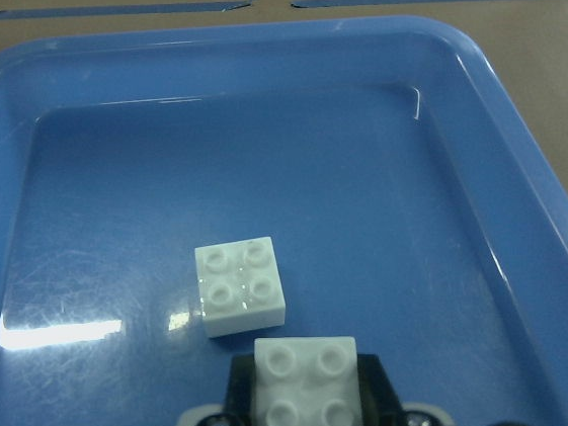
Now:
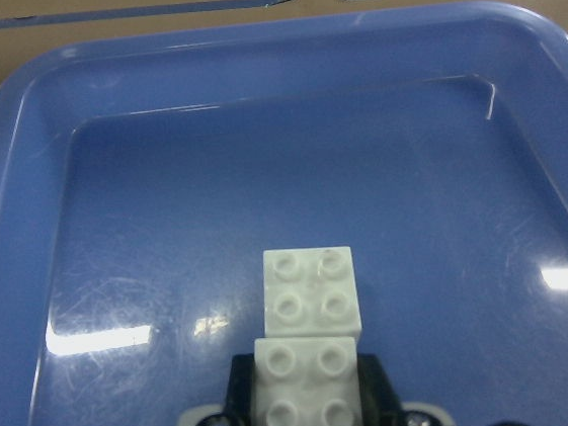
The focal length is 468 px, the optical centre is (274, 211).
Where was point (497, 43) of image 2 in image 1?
[422, 54]
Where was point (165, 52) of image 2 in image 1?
[123, 50]
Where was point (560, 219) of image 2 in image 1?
[463, 209]
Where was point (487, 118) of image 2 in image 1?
[415, 118]
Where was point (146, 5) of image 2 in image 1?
[111, 5]
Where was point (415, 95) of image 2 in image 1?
[350, 98]
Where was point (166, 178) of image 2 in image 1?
[121, 165]
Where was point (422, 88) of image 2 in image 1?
[357, 92]
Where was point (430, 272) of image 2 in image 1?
[347, 251]
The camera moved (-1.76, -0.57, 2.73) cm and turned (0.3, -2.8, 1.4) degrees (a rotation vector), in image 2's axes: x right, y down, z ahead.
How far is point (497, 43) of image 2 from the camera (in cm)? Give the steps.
Same point in image 1: (422, 54)
Lens distortion: small
With the camera's turn undone = (422, 54) rotated by (-0.3, 2.8, -1.4) degrees = (443, 50)
Parallax in x = 443 - 497 = -54 px
Pixels from centre = 443 - 274 = 169 px
Depth = (focal length * move right - pixels from centre * move ahead) / parallax = (468 * (-1.76) - 169 * 2.73) / (-54) = (-823.68 - 461.37) / (-54) = -1285.05 / (-54) = 23.8 cm
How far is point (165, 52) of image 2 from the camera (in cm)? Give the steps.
Same point in image 1: (123, 50)
Lens distortion: small
With the camera's turn undone = (123, 50) rotated by (-0.3, 2.8, -1.4) degrees = (144, 58)
Parallax in x = 144 - 165 = -21 px
Pixels from centre = 144 - 274 = -130 px
Depth = (focal length * move right - pixels from centre * move ahead) / parallax = (468 * (-1.76) - (-130) * 2.73) / (-21) = (-823.68 - (-354.9)) / (-21) = -468.78 / (-21) = 22.3 cm
